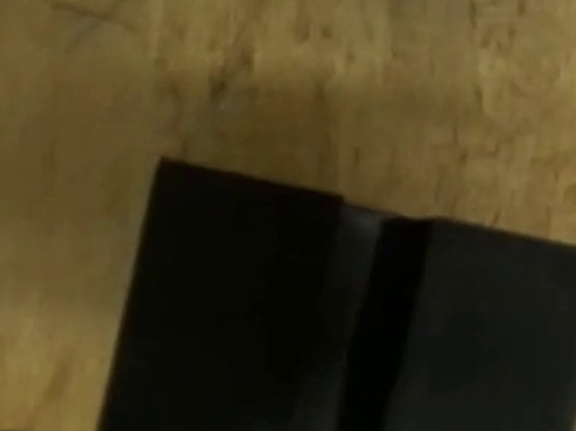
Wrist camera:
Tell me if the spot at (523,286) is beyond 8 centimetres from the camera. Yes
The spot at (211,211) is how far from the spot at (523,286)? A rough figure will do. Don't use digits. Four centimetres
distance from the spot at (420,424) to the spot at (183,233)? A rough figure will do. Don't use digits. Four centimetres
Estimate, in the real 3D scene, the distance from the spot at (183,102) to the spot at (133,219). A rough figure will do. Don't use digits. Two centimetres
Range to the spot at (164,394)? A rough figure will do. Don't use digits. Fourteen centimetres
Find the distance between the spot at (133,219) and the camera. A rough figure will do. Don't use digits. Fifteen centimetres
